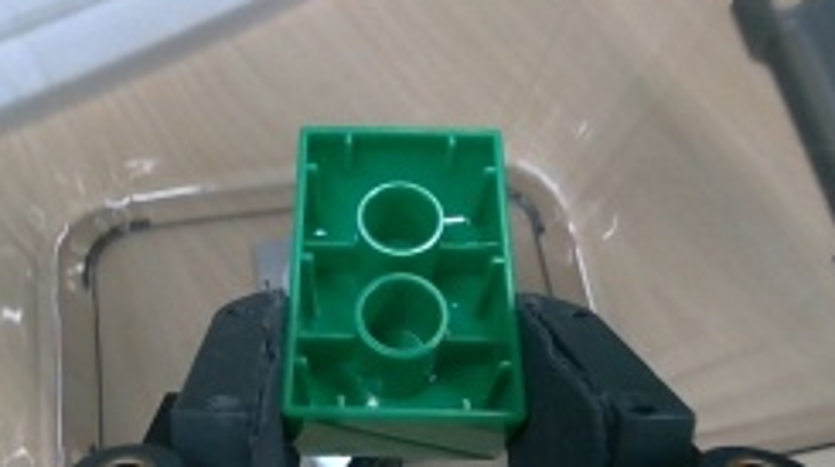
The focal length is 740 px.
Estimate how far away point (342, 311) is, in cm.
9.5
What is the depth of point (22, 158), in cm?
28.2
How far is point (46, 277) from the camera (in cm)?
26.6
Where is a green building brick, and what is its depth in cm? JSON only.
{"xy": [400, 284], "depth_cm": 9.1}
